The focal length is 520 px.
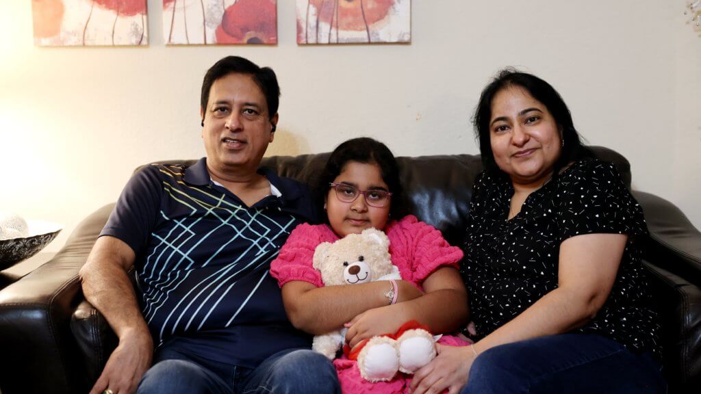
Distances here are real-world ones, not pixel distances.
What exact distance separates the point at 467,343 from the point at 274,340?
52cm

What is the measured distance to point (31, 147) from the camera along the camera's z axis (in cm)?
214

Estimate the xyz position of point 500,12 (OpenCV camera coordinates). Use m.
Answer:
(0.59, -0.73, 2.07)

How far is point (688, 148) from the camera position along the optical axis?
208cm

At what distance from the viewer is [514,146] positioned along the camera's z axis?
1.41 meters

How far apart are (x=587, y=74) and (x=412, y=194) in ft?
3.01

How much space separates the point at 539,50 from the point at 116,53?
1.69 m

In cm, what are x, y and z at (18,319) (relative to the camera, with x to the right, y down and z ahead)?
(-77, 28, 121)

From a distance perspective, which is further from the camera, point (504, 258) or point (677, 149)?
point (677, 149)

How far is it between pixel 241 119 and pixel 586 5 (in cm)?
145

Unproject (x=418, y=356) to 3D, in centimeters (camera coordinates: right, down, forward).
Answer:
(15, 36, 118)

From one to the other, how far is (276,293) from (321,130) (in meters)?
0.87

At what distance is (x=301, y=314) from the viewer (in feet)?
4.38

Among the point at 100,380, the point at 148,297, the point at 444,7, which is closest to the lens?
the point at 100,380

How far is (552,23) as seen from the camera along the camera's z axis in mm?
2074

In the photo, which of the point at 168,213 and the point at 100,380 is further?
the point at 168,213

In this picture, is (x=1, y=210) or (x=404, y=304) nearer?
(x=404, y=304)

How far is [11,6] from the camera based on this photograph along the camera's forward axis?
2.09 m

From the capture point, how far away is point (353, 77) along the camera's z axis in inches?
82.8

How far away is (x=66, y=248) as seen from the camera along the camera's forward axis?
168 cm

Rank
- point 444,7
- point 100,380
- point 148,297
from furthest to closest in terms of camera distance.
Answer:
1. point 444,7
2. point 148,297
3. point 100,380

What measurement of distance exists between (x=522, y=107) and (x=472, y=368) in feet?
2.32

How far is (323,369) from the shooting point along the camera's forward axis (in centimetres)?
118
